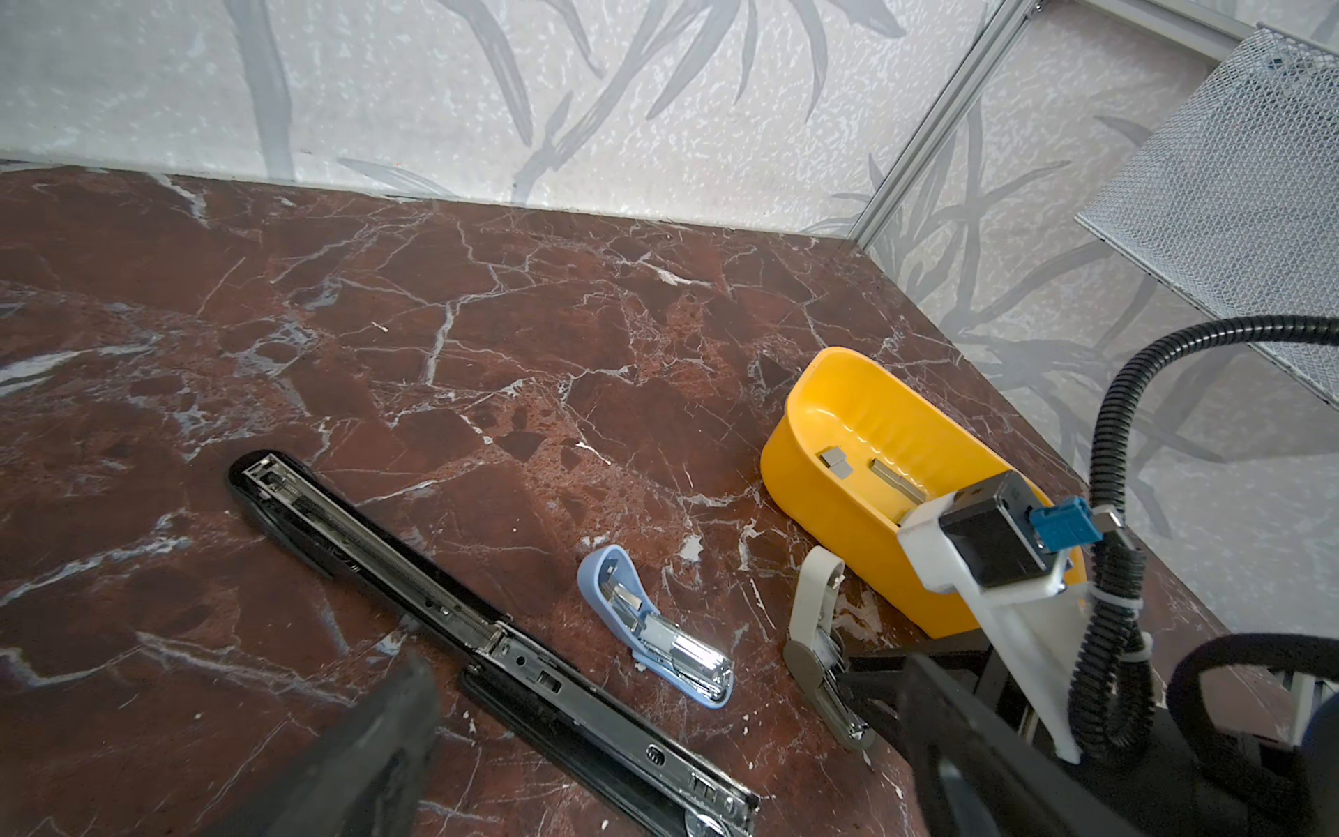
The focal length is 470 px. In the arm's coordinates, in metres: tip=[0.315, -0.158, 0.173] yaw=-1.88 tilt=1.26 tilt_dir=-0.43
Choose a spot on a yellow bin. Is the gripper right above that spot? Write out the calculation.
Yellow bin: pixel (834, 499)
Going straight down, the gripper lands at: (531, 808)
Offset right in the image ≈ 0.164 m
Offset up in the image ≈ 0.152 m
Image right, in the arm's axes = (cos(yaw), sin(yaw)) = (cos(-1.88), sin(-1.88)) = (-0.304, -0.953)
Image up, in the arm's axes = (-sin(yaw), cos(yaw)) = (0.953, -0.304)
Move = offset right · image right + offset up · image up = 0.164 · (-0.304, -0.953) + 0.152 · (0.953, -0.304) = (0.095, -0.202) m
Target = tip + move = (0.315, -0.158) + (0.095, -0.202) = (0.410, -0.360) m
Length of the move = √(0.095² + (-0.202)²) = 0.223 m
Lined up (within 0.02 m)? 0.223 ≥ 0.02, so no
